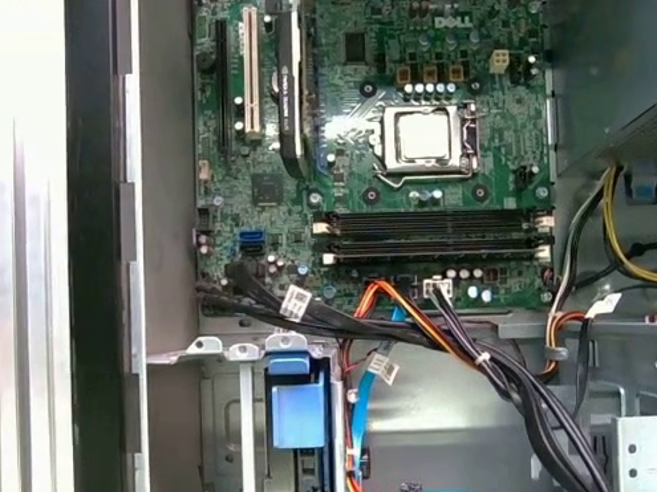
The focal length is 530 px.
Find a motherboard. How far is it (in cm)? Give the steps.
Location: (373, 138)
Edge pixels: (197, 150), (547, 150)
Apparent size = 547 - 197 = 350 px
Actual size ≈ 24.3 cm
Depth = focal length * actual size / apparent size = 530 * 24.3 / 350 = 36.8 cm
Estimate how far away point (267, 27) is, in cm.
35.9
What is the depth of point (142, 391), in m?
0.208
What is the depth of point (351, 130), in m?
0.362
